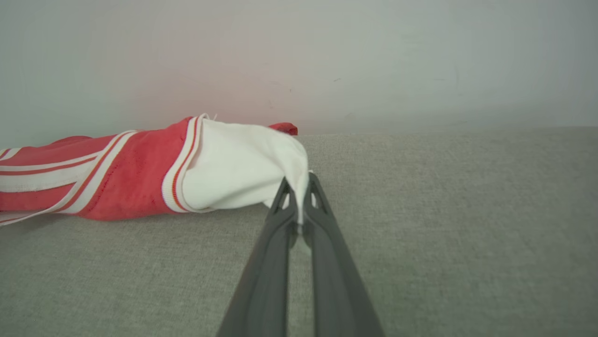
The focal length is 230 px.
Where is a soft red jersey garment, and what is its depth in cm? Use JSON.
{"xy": [104, 178], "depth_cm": 17.5}
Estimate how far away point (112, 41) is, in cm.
30.1
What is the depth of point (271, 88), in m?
0.341
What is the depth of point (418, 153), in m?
0.205
